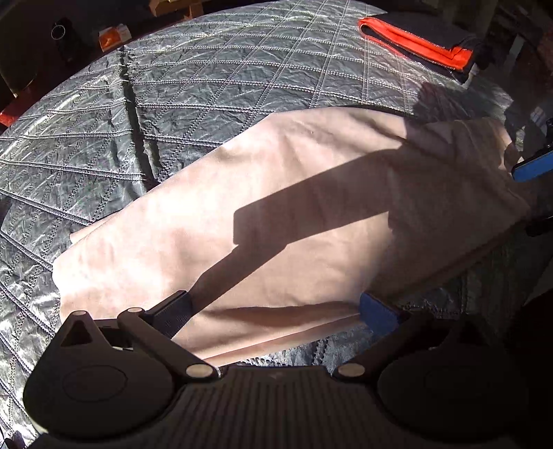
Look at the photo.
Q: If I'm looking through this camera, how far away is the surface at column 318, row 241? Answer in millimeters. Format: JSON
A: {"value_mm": 155}
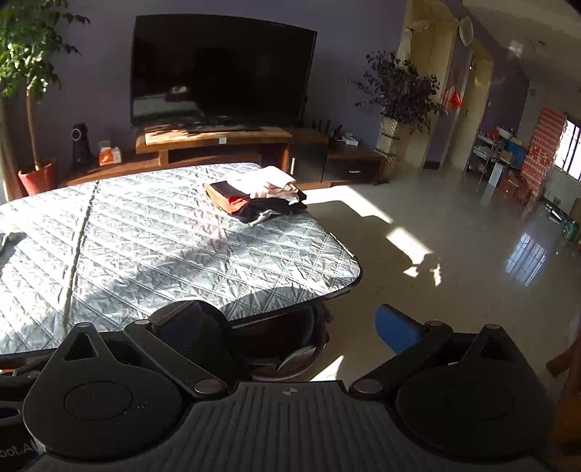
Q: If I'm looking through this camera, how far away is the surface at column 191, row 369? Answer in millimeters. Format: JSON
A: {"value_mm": 64}
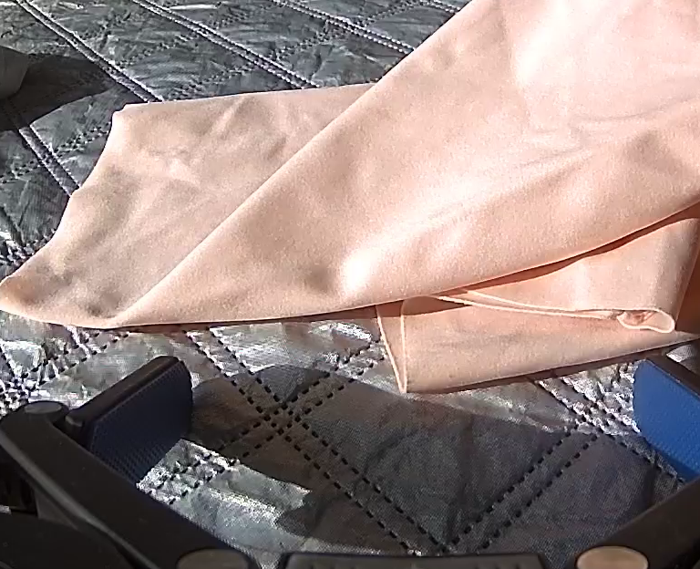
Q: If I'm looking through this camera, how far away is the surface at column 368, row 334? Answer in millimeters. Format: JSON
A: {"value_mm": 167}
